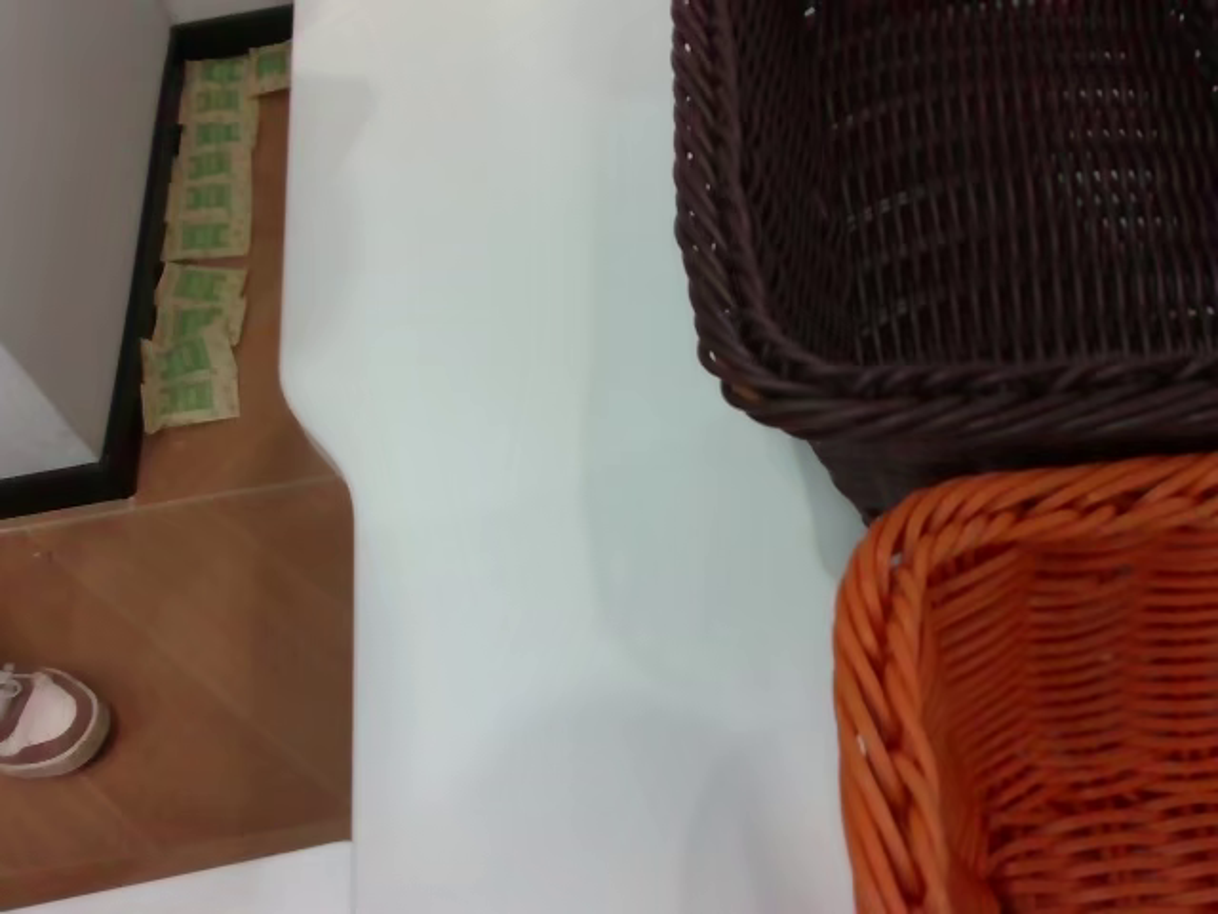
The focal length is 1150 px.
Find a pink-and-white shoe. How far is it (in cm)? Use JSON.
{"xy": [44, 722], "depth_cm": 113.8}
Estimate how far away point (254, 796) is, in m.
1.108
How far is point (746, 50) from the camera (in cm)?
32.1
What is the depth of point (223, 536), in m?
1.275
